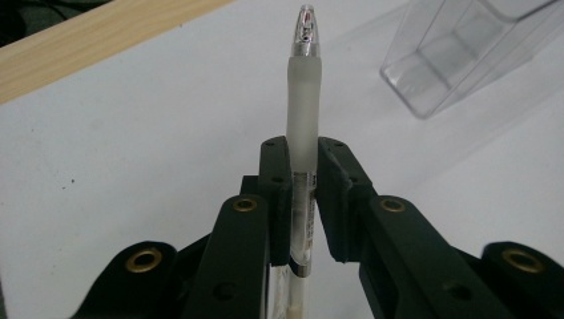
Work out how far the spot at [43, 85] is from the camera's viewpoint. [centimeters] 28.5 cm
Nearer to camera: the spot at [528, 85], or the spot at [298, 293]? the spot at [298, 293]
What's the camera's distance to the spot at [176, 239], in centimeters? 20.7 cm
